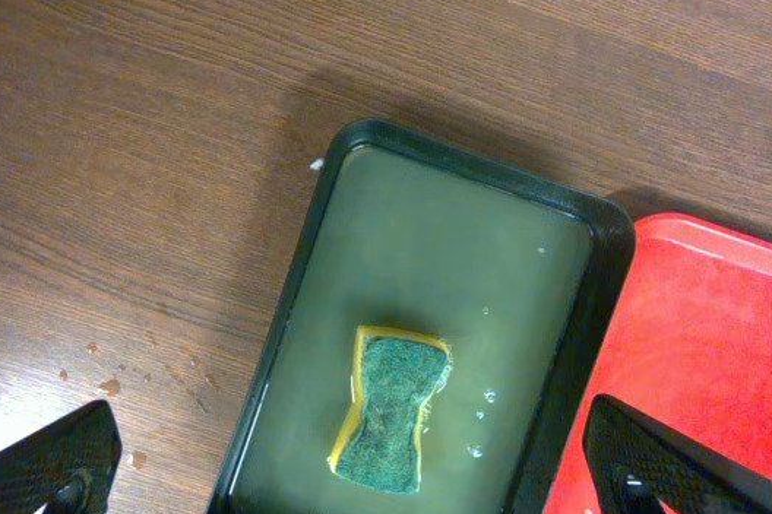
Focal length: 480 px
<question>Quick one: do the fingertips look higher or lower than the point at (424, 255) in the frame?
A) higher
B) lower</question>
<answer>B) lower</answer>
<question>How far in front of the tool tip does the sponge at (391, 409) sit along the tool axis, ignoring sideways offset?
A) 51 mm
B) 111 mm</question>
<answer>A) 51 mm</answer>
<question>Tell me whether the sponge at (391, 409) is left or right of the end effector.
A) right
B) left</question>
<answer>A) right</answer>
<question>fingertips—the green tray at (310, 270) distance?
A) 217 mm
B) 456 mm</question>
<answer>A) 217 mm</answer>
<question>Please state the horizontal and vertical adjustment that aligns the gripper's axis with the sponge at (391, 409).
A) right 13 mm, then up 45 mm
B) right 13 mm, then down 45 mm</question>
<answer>B) right 13 mm, then down 45 mm</answer>
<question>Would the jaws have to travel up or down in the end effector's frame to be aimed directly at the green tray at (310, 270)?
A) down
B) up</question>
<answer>A) down</answer>
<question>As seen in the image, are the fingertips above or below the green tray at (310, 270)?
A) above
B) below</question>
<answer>B) below</answer>
